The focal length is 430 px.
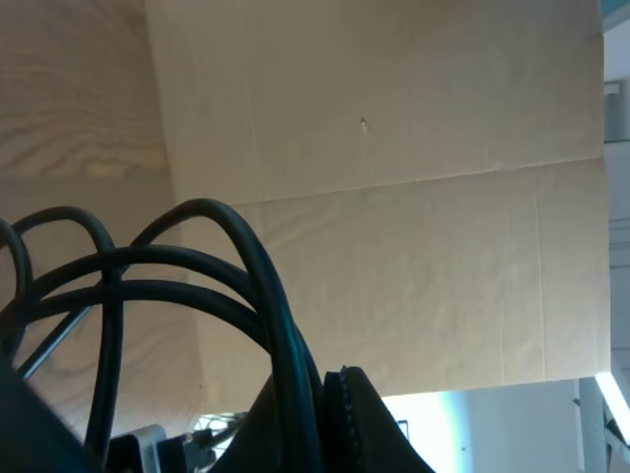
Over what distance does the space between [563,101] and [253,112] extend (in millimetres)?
543

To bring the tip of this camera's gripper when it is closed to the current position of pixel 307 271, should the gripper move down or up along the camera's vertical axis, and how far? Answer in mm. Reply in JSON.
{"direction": "down", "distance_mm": 32}

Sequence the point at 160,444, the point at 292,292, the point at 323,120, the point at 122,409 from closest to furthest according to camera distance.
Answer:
the point at 160,444 < the point at 122,409 < the point at 323,120 < the point at 292,292

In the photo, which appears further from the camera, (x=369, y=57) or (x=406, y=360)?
(x=406, y=360)

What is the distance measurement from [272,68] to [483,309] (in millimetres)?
587

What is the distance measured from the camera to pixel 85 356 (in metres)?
0.483

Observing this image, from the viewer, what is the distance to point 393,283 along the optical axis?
801mm

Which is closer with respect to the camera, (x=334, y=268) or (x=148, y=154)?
(x=148, y=154)

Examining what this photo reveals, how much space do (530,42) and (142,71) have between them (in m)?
0.666

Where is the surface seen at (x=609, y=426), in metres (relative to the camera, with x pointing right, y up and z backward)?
(2.153, -1.387, -3.085)

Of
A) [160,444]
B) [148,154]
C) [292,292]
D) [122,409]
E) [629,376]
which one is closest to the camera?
[160,444]

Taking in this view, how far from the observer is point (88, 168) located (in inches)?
20.89

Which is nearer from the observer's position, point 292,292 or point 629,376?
point 292,292

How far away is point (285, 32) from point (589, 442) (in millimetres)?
3906

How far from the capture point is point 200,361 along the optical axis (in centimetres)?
83.8

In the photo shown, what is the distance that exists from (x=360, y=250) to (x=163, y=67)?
487 millimetres

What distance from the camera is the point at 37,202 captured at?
43.4 cm

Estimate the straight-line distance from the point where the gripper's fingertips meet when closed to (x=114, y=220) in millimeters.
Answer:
560

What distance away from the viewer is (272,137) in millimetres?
773

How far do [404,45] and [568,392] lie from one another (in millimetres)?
3597

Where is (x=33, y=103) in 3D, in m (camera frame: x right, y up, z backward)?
(-0.296, 0.140, -0.444)

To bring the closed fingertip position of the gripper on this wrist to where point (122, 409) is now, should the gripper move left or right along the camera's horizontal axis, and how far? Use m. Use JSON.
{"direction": "left", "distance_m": 0.248}

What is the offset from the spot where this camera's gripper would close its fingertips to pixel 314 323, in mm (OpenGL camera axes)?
(0, -134, -726)

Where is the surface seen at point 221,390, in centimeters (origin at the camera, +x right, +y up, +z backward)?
(-18.8, -30.9, -85.2)

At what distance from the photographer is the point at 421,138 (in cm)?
75.9

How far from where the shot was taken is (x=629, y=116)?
105.26 inches

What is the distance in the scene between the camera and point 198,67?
76.2 cm
